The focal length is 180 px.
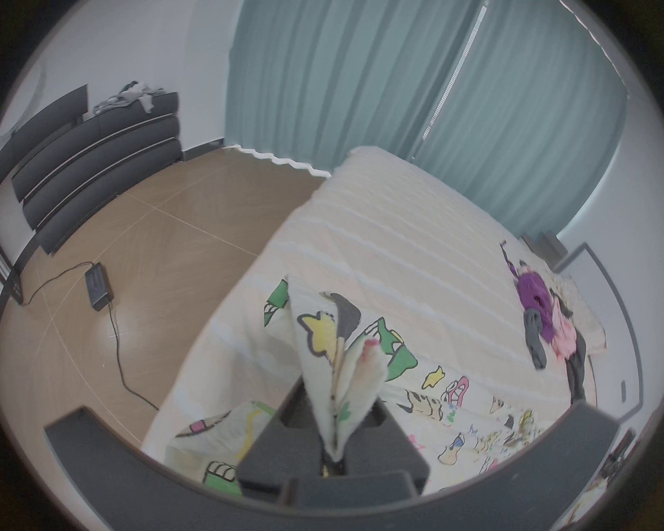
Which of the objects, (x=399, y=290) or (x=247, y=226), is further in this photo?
(x=247, y=226)

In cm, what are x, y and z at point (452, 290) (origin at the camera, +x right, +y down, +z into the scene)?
(22.6, 4.6, 29.6)

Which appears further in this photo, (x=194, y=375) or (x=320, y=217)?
(x=320, y=217)

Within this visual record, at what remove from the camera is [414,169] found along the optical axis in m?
0.860

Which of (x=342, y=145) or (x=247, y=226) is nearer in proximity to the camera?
(x=247, y=226)

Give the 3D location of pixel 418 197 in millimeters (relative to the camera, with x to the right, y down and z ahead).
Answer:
(302, -236, 559)

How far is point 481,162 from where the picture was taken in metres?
0.958

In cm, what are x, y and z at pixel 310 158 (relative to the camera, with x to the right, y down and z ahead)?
(-17.6, -90.9, 137.5)

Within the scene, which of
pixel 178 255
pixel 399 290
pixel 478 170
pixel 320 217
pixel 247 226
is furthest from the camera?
pixel 478 170

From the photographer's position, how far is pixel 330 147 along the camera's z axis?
49.52 inches

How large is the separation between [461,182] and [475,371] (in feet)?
4.750

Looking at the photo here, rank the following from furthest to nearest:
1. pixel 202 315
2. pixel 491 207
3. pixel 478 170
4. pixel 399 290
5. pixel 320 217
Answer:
pixel 491 207, pixel 478 170, pixel 202 315, pixel 320 217, pixel 399 290

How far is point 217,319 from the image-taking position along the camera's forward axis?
16.4 cm

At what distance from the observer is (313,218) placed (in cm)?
31.2

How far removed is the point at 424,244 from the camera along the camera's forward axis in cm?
36.3

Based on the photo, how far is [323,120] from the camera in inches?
44.13

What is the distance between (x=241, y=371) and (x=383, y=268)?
9.20 inches

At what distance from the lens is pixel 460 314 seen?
26.2 centimetres

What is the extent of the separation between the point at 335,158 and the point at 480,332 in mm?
1468

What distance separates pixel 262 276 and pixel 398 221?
322 millimetres

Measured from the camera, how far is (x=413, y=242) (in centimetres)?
35.5

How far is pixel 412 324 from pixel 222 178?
4.483ft

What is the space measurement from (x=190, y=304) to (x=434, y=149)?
5.375 feet
